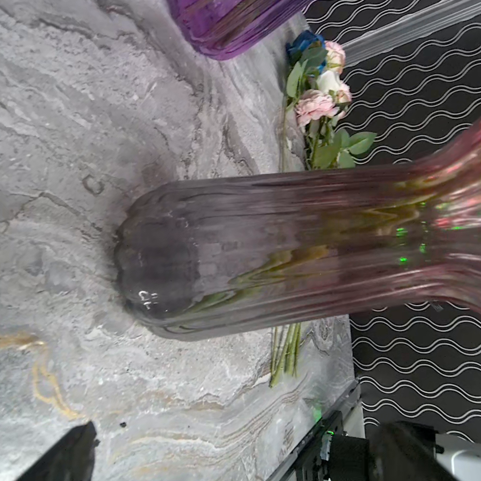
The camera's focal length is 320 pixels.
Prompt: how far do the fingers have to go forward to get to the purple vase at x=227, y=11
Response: 275 millimetres ahead.

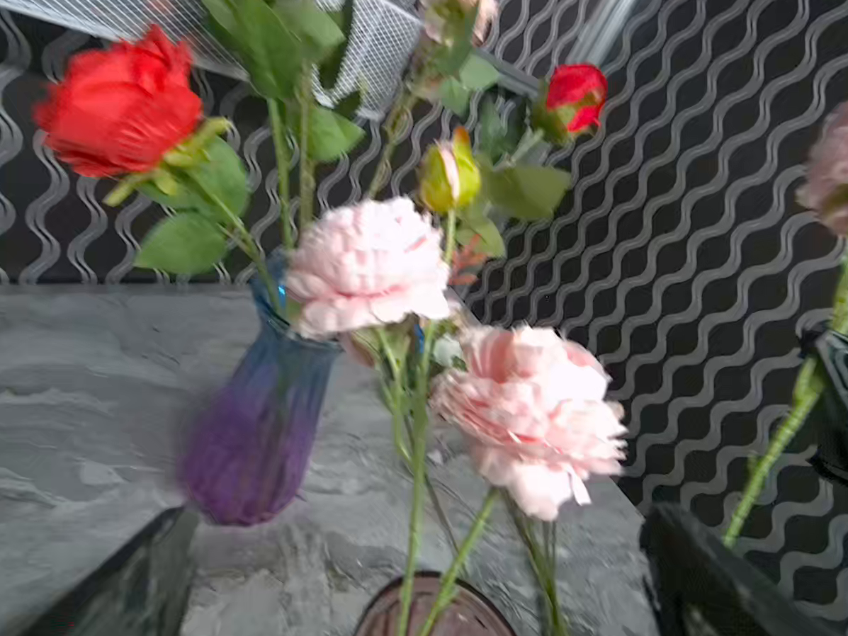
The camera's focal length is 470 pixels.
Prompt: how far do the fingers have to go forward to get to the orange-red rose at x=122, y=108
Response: 168 millimetres ahead.

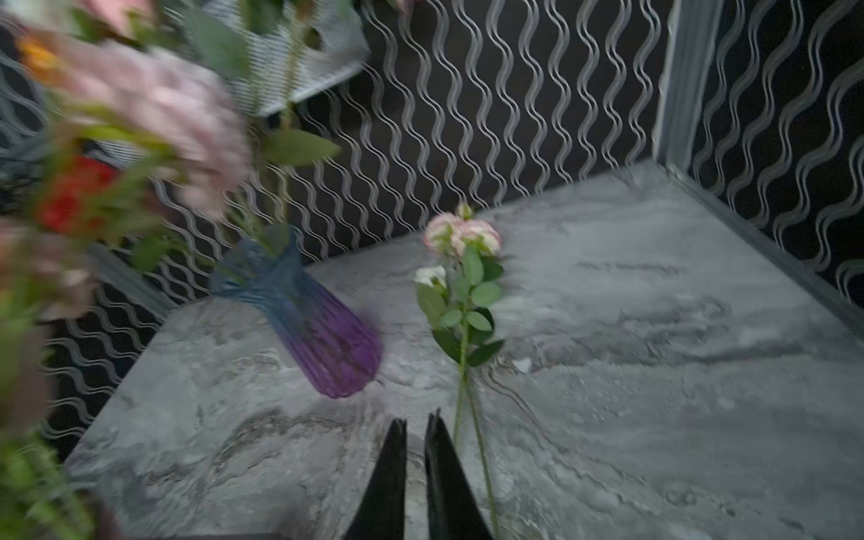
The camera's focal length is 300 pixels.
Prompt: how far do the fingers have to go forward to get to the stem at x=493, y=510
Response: 97 millimetres ahead.

